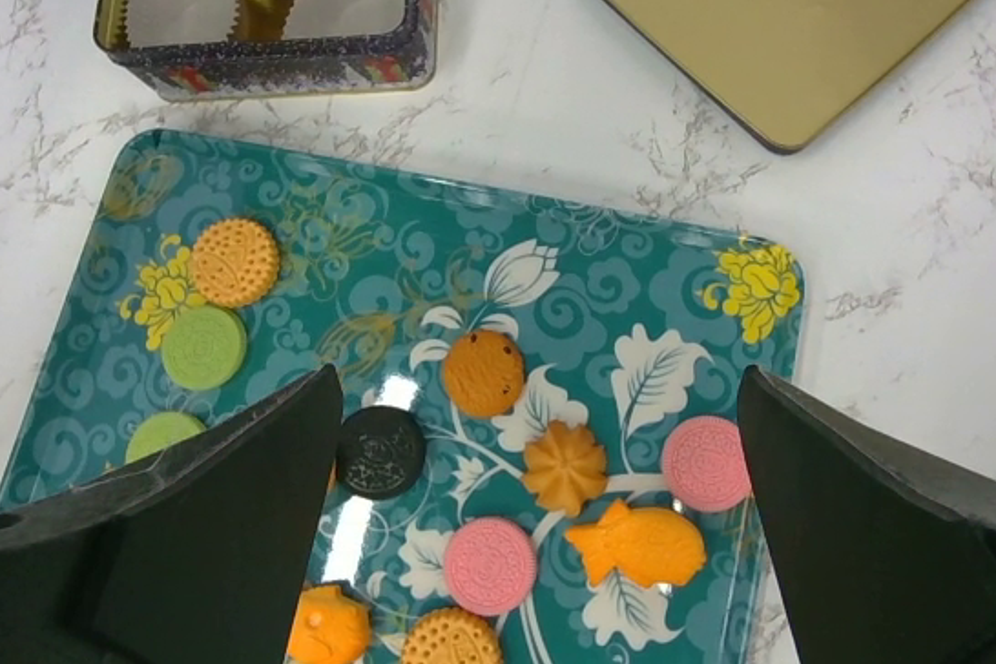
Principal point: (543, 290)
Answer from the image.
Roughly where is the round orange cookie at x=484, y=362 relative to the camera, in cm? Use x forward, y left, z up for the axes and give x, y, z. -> (35.5, 3.0, -3.6)
